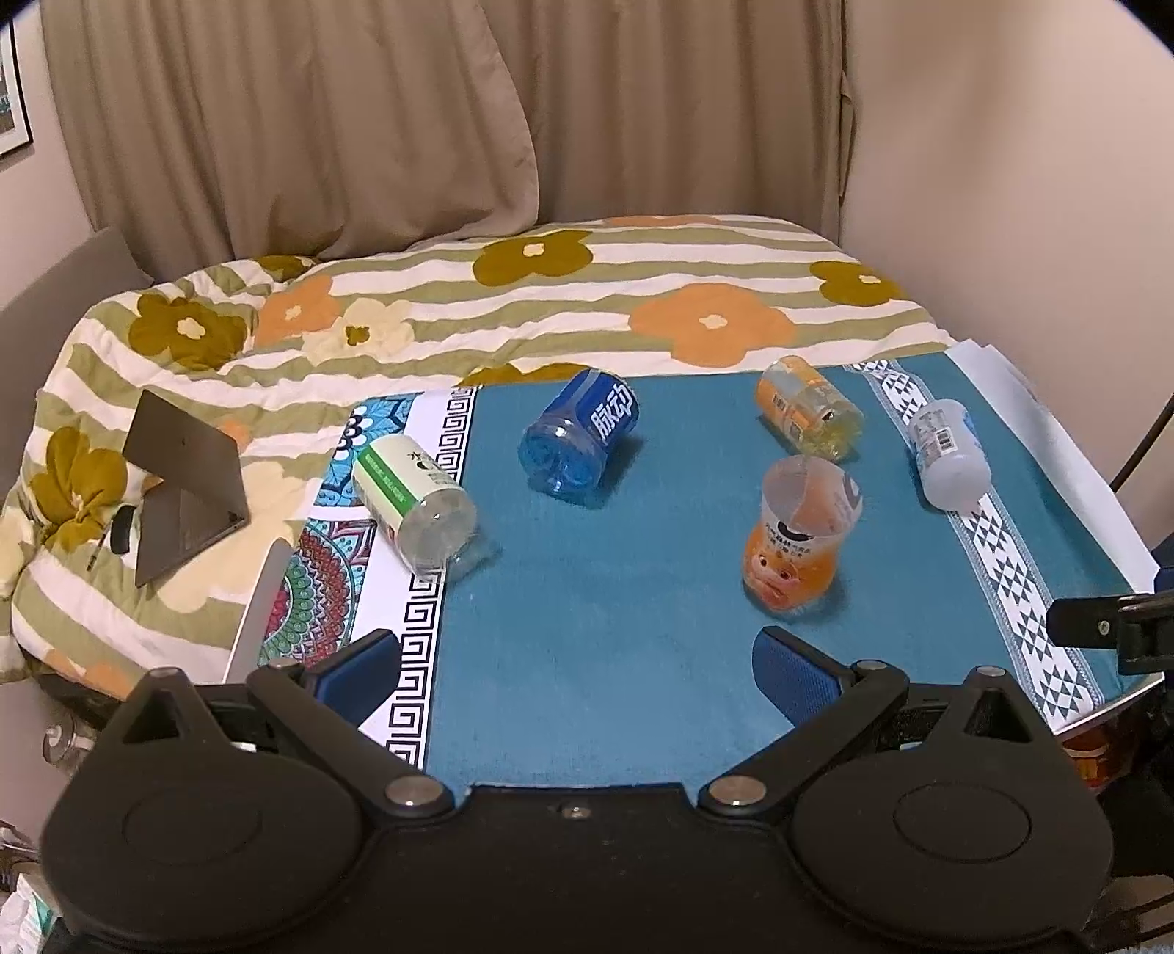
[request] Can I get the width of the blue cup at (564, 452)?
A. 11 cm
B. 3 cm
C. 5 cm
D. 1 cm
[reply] C
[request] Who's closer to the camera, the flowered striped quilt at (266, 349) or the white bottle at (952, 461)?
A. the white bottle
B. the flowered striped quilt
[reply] A
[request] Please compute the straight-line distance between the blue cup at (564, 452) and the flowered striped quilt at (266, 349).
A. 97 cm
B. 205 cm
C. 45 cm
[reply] A
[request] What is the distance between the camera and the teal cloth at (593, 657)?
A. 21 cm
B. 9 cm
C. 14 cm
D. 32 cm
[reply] D
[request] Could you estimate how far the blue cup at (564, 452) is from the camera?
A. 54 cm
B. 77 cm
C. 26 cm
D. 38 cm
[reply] D
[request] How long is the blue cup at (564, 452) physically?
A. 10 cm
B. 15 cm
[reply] A
